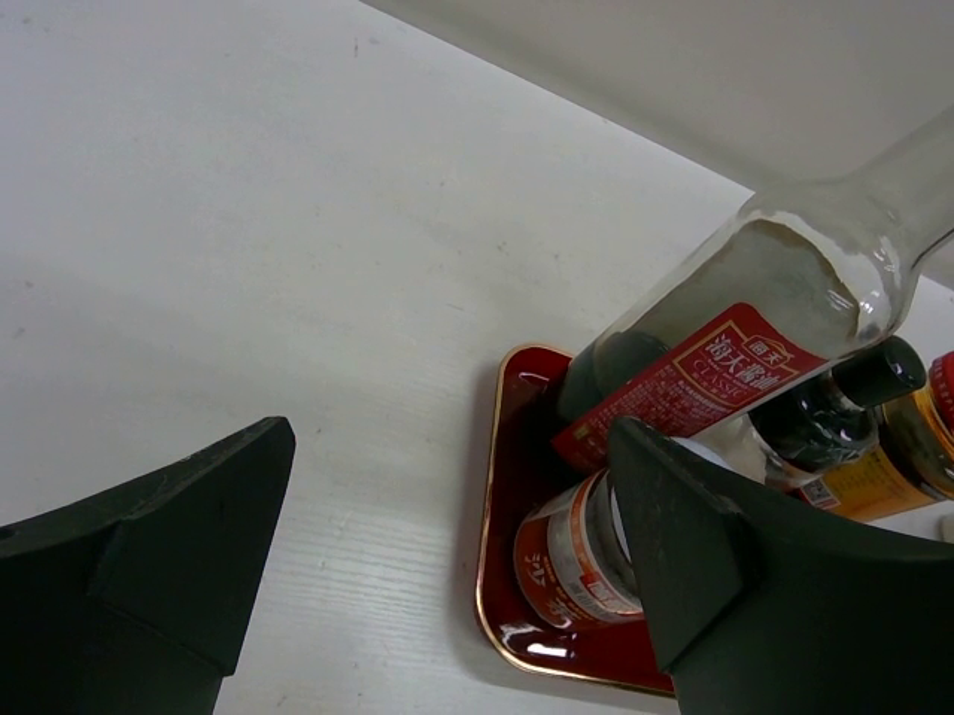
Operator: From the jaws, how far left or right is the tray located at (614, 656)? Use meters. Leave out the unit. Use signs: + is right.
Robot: 0.075
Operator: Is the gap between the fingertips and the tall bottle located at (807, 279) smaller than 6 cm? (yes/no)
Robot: no
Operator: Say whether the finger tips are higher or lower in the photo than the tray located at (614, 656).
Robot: higher
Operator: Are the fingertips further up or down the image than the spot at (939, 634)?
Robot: up
